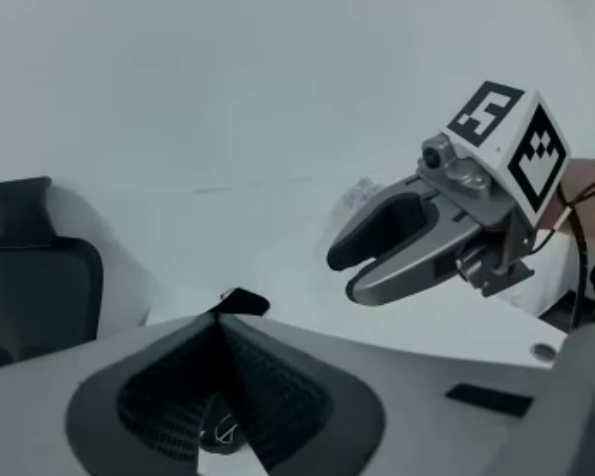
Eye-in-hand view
Quick one: the surface at x=68, y=273 or the surface at x=147, y=199, which is farther out from the camera?
The surface at x=147, y=199 is farther.
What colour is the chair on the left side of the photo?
Black
Let me know the depth of the surface at x=361, y=69. Use mm.
It's about 634 millimetres away.
Is the chair at x=23, y=280 less than 200 millimetres away from where the picture was taken? (yes/no)
No
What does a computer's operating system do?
It manages the hardware and lets other programs run on the computer.
Find the distance between the surface at x=459, y=219 and the camera. Use mm.
It's 183 millimetres away.
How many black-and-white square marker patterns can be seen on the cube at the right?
Two
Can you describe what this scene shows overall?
A gripper's dark-lined jaws fill the bottom of the view, with a white surface and a pale wall beyond. Another grey gripper with a patterned cube on it reaches in from the right. Part of an office-style chair is visible on the left.
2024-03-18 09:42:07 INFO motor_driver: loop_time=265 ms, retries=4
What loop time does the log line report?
265 ms
